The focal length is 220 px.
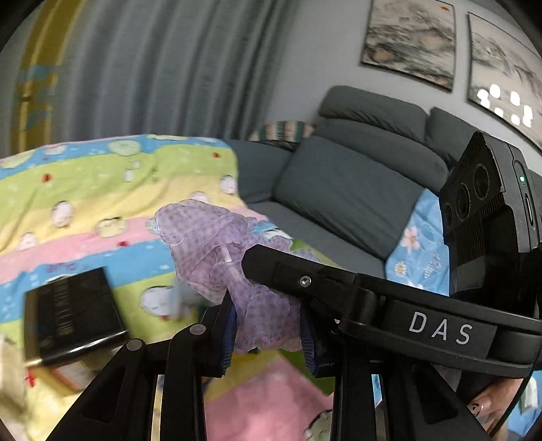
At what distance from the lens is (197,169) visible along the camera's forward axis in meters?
0.653

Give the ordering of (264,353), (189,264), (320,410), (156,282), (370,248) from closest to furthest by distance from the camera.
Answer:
(189,264) < (320,410) < (264,353) < (156,282) < (370,248)

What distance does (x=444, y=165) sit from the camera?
2.361 feet

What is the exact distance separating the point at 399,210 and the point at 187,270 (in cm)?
77.5

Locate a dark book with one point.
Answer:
(71,315)

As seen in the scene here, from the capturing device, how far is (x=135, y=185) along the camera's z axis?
52.3 cm

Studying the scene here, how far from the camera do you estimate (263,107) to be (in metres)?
1.369

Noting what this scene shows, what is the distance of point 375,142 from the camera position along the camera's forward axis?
2.810 feet

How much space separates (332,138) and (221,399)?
1.054 m

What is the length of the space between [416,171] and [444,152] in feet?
0.681

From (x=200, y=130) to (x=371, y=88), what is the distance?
3.334ft

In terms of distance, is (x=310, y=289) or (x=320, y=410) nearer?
(x=310, y=289)

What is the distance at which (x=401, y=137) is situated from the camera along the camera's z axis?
2.700 ft

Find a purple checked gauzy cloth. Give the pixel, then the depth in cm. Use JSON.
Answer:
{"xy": [218, 245], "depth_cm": 10.8}

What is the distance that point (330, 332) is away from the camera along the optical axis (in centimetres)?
7.0

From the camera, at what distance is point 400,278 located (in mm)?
614

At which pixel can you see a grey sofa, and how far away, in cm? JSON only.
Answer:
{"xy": [358, 188], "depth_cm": 77.7}

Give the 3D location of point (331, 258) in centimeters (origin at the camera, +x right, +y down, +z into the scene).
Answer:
(18.1, 11.2, 61.6)

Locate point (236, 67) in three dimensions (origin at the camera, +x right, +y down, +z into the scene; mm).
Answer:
(-204, -945, 1075)

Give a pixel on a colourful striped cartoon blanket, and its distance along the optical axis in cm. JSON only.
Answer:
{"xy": [95, 188], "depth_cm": 43.1}

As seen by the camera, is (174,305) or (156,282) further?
(156,282)
